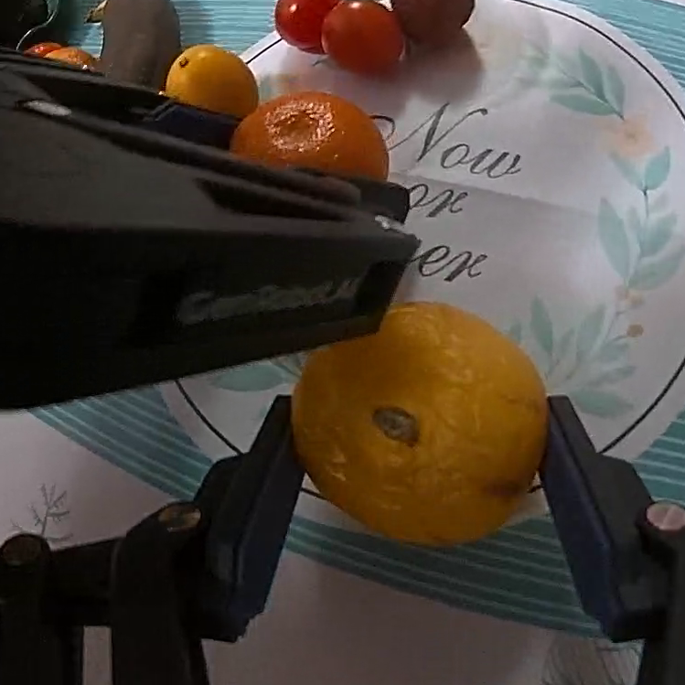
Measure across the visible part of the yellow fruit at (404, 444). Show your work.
True size ~ 4.7 cm
Opposite edges: (354, 517), (487, 324)
Apparent size = sqrt((487 - 354)**2 + (517 - 324)**2) = 234 px
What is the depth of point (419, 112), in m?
0.19
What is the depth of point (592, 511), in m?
0.08
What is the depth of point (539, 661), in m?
0.12
